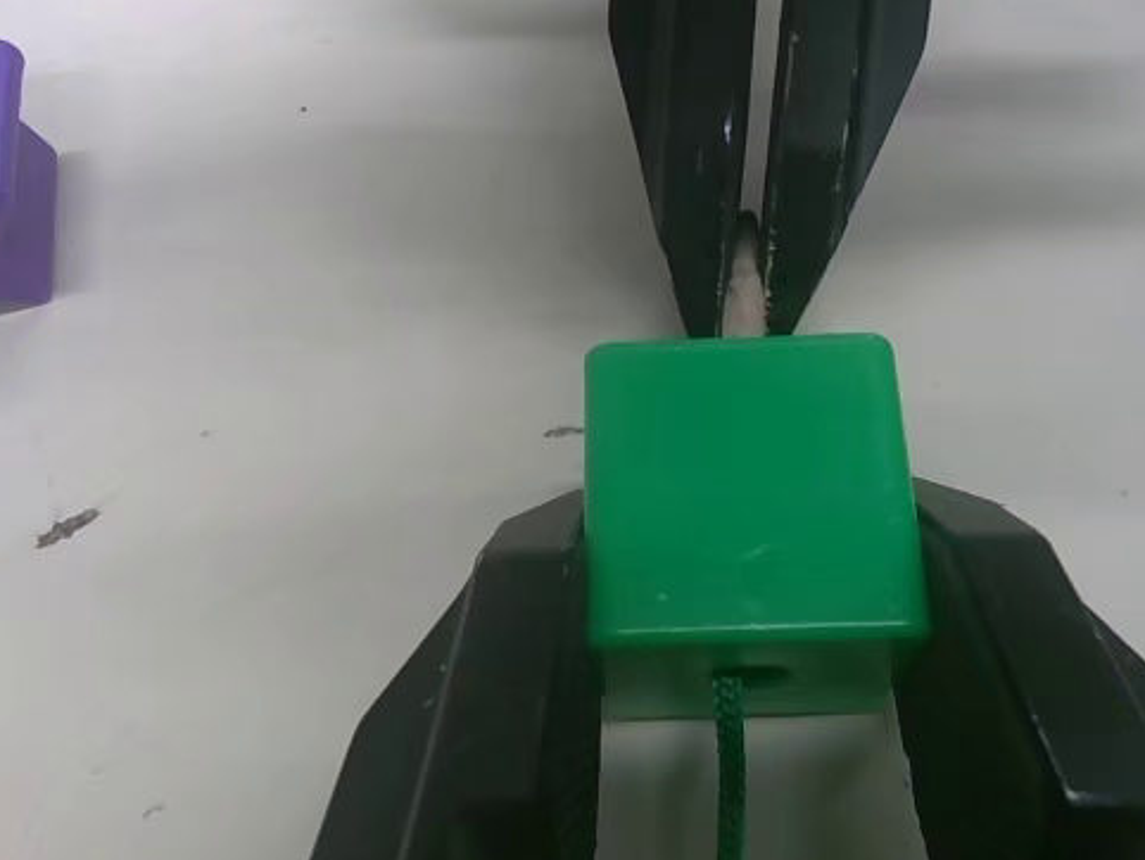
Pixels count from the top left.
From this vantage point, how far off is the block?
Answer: 80 mm.
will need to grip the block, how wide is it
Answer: 28 mm.
